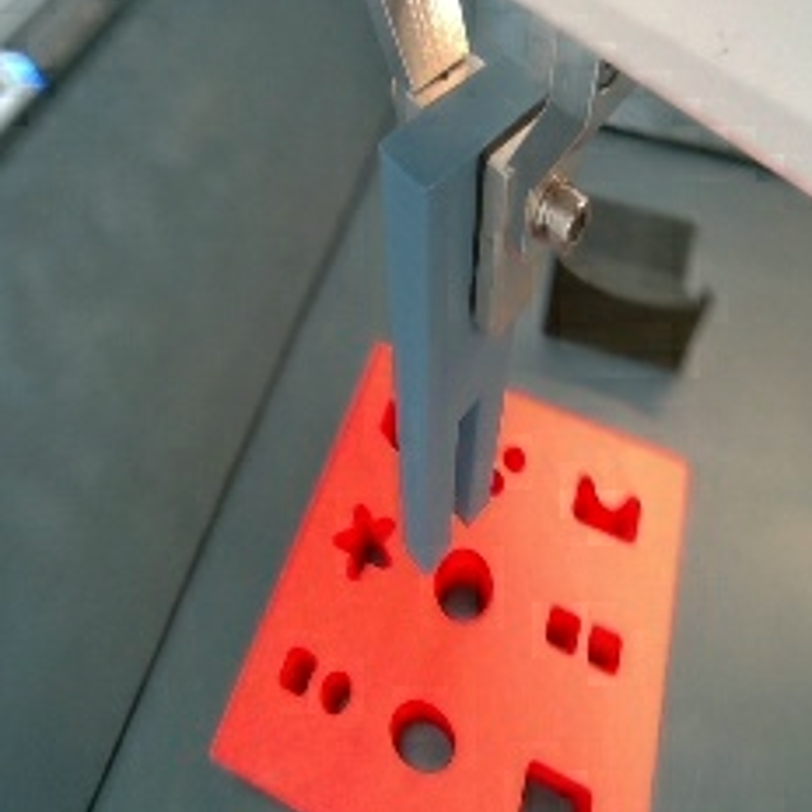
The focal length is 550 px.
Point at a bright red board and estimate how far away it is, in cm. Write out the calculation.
Pixel: (572, 561)
Endpoints: (288, 559), (661, 702)
Size in pixels = sqrt((661 - 288)^2 + (702 - 559)^2) = 399 px
Actual size: about 23.0 cm
Depth = focal length * actual size / size in pixels = 550 * 23.0 / 399 = 31.7 cm
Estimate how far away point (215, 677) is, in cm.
36.5
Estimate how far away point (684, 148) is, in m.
0.58
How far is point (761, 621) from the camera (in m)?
0.37
